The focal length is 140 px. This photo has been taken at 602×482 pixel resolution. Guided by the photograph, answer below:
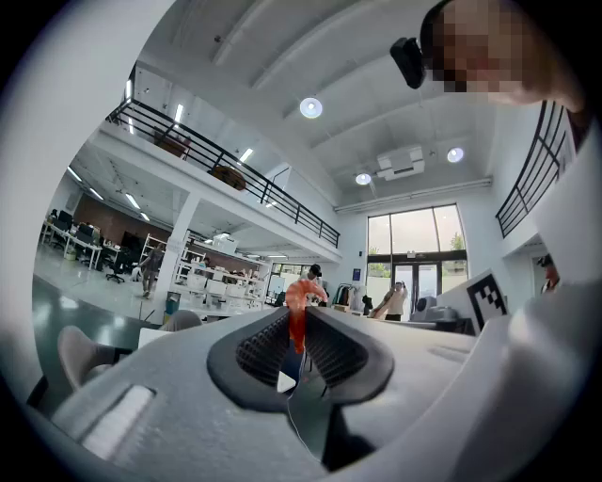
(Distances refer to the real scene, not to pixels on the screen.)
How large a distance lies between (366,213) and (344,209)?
943 mm

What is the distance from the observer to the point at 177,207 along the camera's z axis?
9.902ft

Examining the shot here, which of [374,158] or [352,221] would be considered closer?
[374,158]

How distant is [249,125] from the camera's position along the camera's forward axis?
10.420 ft

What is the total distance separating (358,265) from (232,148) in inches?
262.26

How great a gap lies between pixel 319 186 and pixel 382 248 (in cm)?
334.3

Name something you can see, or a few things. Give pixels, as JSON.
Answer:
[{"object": "shrimp", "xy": [297, 324]}]

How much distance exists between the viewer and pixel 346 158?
4.742 meters

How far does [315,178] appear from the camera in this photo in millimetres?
5022

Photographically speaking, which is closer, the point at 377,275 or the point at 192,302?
the point at 192,302

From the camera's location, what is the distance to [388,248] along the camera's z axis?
4.773m

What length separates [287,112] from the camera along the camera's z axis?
370.9 cm

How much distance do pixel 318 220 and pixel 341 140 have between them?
9.739 ft

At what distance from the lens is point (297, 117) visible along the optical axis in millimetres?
3726

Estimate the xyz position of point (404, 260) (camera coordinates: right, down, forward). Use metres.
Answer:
(3.733, 0.759, 4.288)

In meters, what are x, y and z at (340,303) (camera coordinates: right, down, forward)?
(1.440, 2.267, 4.597)

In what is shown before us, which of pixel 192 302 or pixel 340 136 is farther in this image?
pixel 340 136

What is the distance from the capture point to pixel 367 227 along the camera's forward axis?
5468 millimetres
